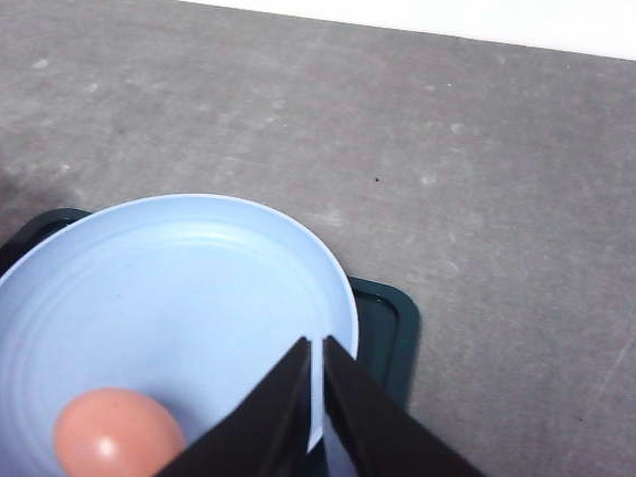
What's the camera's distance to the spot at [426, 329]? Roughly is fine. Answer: 12 inches.
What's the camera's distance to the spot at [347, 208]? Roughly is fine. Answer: 15 inches.
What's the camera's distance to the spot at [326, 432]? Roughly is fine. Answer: 4 inches.
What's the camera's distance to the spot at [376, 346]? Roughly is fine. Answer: 11 inches.
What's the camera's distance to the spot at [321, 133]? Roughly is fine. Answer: 17 inches.
